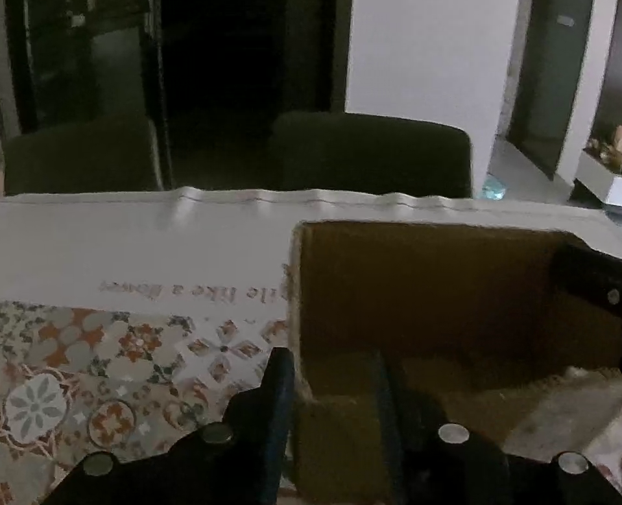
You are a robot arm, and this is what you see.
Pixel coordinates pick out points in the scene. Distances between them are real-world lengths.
The Euclidean distance from point <298, 174> to point <467, 59> measures 39.1 inches.
From the viewpoint of this photo, point <298, 174> is 26.6 inches away.
Point <521, 425> lies at roughly 7.3 inches from the camera.
The camera is separated from point <390, 162> by 26.1 inches.
Point <390, 162> and point <425, 24> are 33.7 inches apart.
Point <534, 182> is at a depth of 102.4 inches.
The image puts point <539, 232> at a depth of 11.2 inches.
Point <521, 425> lies at a distance from point <534, 182> of about 115.5 inches.
